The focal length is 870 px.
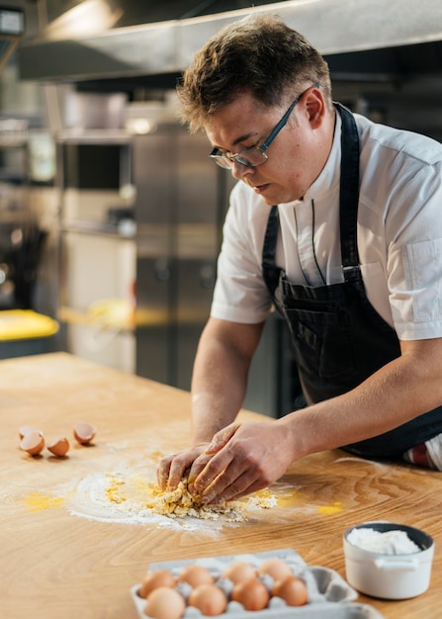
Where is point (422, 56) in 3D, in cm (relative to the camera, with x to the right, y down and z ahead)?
(64, -80, 275)

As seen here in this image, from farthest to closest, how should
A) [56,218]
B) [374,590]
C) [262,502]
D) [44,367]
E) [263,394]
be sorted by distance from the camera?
[56,218] → [263,394] → [44,367] → [262,502] → [374,590]

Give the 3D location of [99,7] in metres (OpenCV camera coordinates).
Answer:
(-0.36, -0.89, 2.54)

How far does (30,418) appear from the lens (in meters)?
2.29

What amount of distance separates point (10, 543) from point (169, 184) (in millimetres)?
3052

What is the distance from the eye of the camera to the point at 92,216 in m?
5.51

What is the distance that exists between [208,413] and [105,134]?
324cm

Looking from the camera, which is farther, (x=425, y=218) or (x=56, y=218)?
(x=56, y=218)

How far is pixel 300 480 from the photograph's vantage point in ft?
6.05

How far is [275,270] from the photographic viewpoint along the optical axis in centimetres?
213

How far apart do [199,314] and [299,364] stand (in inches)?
83.0

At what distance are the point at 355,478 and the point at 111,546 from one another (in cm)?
59

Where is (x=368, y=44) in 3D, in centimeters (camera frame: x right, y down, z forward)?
(27, -49, 159)

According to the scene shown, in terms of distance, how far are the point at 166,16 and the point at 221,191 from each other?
1.85 meters

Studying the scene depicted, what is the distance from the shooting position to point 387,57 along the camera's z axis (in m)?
2.83

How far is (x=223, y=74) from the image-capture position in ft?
5.57

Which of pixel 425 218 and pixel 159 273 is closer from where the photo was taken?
pixel 425 218

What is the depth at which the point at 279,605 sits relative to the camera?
46.5 inches

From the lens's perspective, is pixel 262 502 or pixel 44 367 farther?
pixel 44 367

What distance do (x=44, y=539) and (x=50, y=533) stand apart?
0.09ft

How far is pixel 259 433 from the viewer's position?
166 cm

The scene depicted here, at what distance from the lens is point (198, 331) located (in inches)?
169

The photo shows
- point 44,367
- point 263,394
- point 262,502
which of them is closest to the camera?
point 262,502
